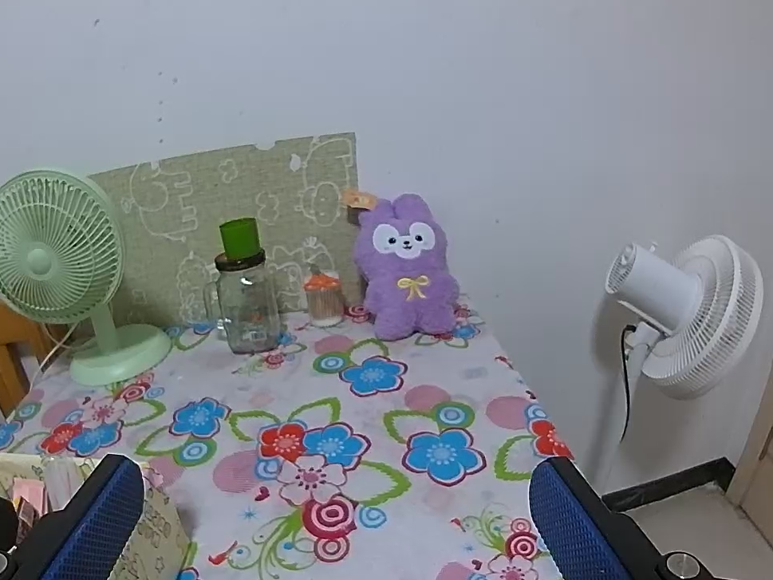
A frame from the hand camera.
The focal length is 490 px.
### Tell me the width of the purple plush toy in the real world. Use centimeters. No need to be exact.
12

### Compare the depth of the white floor fan located at (696, 307) and the green desk fan located at (49, 239). Which is farther?
white floor fan

### The white floor fan located at (696, 307) to the purple plush toy located at (412, 293), how far? Use centimeters. No need to be exact.
47

